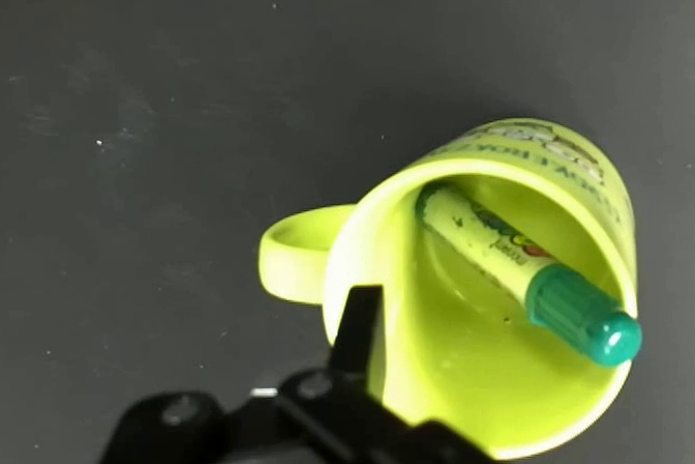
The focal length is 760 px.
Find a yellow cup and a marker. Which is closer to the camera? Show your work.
Yellow cup: pixel (458, 375), depth: about 25.1 cm
Marker: pixel (500, 244), depth: about 22.7 cm
Comparison: 22.7 < 25.1
Answer: marker
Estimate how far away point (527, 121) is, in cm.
27.7
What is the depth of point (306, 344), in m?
0.334
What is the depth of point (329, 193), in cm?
31.2
